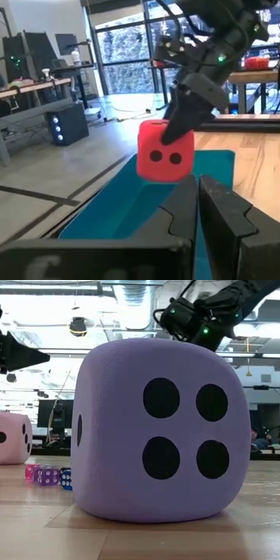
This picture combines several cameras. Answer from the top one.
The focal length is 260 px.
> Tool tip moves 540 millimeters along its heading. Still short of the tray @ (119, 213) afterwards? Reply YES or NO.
NO
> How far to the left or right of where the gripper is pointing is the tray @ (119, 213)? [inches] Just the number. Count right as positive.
-4.0
